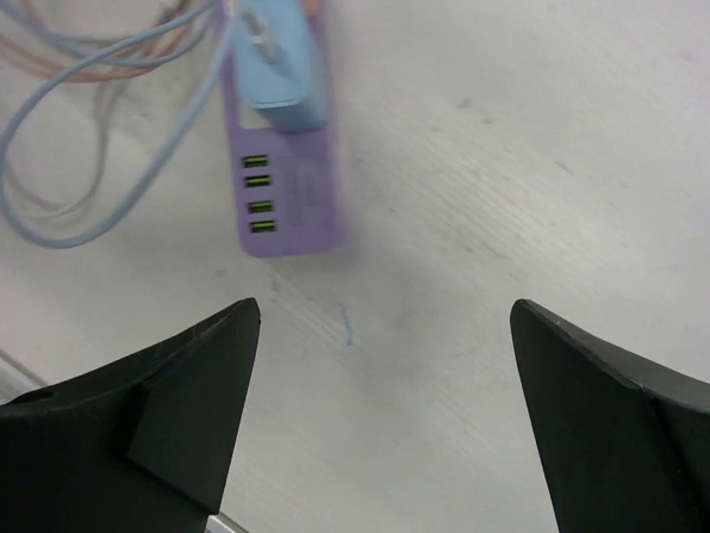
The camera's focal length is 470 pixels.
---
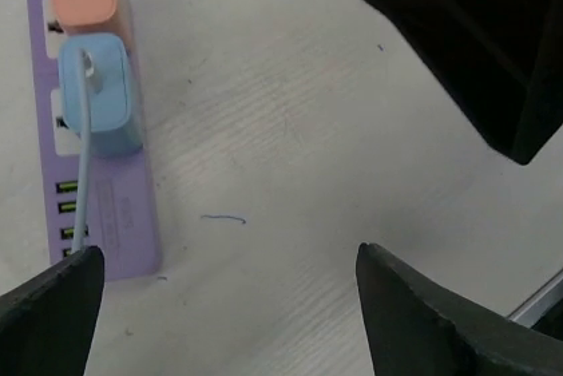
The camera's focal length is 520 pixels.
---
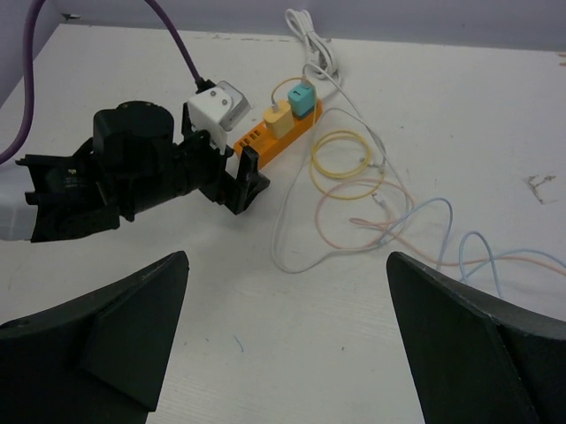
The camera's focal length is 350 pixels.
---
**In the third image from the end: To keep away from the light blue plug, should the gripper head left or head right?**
Right

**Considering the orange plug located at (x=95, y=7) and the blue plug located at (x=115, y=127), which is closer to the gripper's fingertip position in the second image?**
The blue plug

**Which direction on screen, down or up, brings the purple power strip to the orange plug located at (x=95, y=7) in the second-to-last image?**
Up

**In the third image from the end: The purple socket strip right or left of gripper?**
Left

